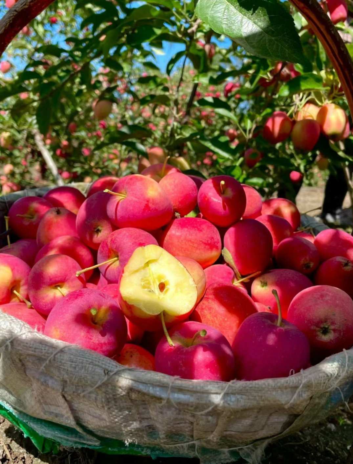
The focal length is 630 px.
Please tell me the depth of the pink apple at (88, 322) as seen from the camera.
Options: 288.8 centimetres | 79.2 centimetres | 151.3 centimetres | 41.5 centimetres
41.5 centimetres
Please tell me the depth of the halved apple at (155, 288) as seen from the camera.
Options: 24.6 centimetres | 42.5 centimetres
42.5 centimetres
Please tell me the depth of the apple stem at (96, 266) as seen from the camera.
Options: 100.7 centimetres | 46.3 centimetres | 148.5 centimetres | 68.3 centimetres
46.3 centimetres
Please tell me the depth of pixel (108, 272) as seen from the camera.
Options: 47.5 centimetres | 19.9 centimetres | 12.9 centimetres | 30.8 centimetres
47.5 centimetres
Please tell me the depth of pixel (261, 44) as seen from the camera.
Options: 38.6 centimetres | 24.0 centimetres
38.6 centimetres
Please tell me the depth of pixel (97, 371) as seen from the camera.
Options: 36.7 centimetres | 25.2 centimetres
36.7 centimetres
